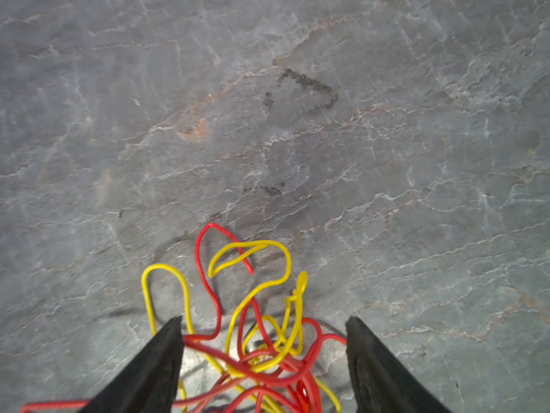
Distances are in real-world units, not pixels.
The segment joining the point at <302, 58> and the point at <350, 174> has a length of 8.0 cm.
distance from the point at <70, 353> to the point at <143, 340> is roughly 5.6 cm
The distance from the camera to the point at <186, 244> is 15.9 cm.
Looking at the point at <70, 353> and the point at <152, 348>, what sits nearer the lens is the point at <152, 348>.
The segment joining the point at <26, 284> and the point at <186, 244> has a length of 12.4 cm.
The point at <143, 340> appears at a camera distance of 16.1 cm.
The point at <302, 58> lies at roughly 15.4 cm from the camera.
